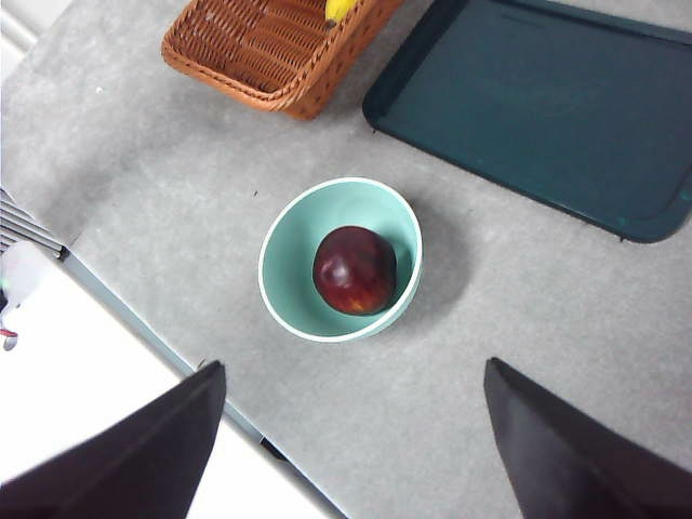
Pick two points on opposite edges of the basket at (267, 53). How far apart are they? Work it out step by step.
True span ≈ 18.7 cm
Edges: (163, 59), (355, 59)
Span in the image = 355 − 163 = 192 px
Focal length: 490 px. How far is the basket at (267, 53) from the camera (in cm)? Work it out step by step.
Distance from the camera = focal length × true span ÷ span in the image = 490 × 18.7 ÷ 192 = 47.7 cm
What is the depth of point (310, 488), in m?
0.343
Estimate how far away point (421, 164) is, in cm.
40.3
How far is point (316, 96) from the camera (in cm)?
43.7
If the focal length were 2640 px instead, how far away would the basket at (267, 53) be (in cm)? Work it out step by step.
Distance from the camera = focal length × true span ÷ span in the image = 2640 × 18.7 ÷ 192 = 257.1 cm
